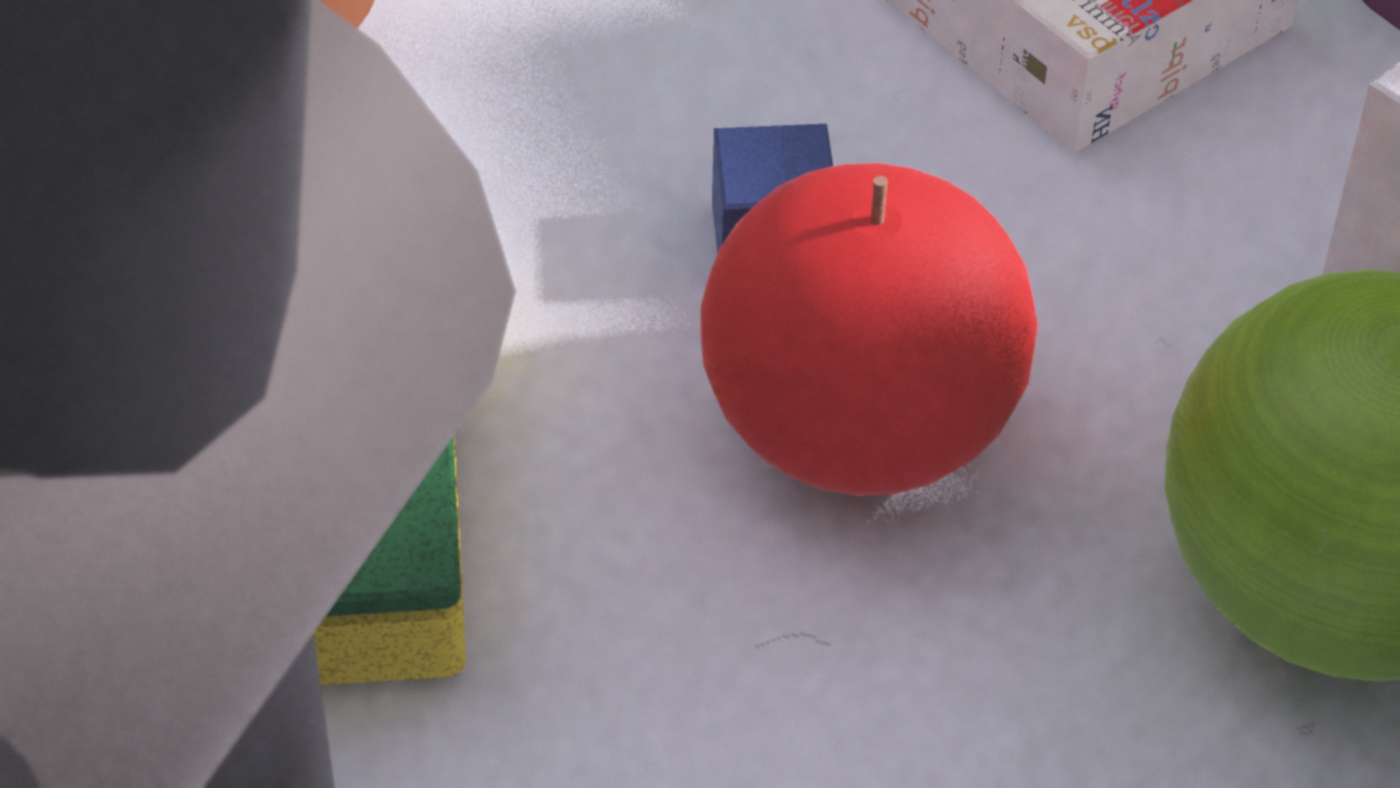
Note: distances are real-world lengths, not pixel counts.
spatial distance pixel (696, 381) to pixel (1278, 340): 12.7 cm
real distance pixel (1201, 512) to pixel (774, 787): 9.0 cm
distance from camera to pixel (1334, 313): 52.8 cm
